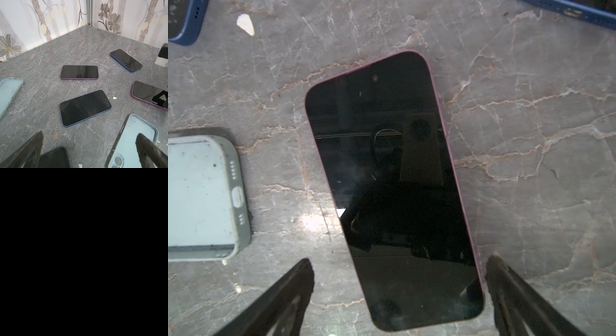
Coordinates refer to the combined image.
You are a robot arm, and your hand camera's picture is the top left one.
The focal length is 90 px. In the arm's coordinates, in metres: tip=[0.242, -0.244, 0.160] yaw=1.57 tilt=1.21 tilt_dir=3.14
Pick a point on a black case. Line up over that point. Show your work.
Black case: pixel (53, 158)
Where the gripper would land: (88, 158)
Error right in the picture: about -0.076 m
Error up in the picture: about -0.001 m
Picture right, in the arm's axes = (cos(yaw), sin(yaw)) = (cos(1.57), sin(1.57)) = (0.001, 1.000)
Picture up, in the arm's axes = (-sin(yaw), cos(yaw)) = (-1.000, 0.001)
Move = error right * picture right + error up * picture up = -0.076 * (0.001, 1.000) + (-0.001) * (-1.000, 0.001) = (0.001, -0.076) m
New position = tip + move = (0.242, -0.244) + (0.001, -0.076) = (0.243, -0.320) m
Length of the move = sqrt(0.001^2 + (-0.076)^2) = 0.076 m
Lined up to begin with (within 0.02 m)? 0.076 >= 0.02, so no
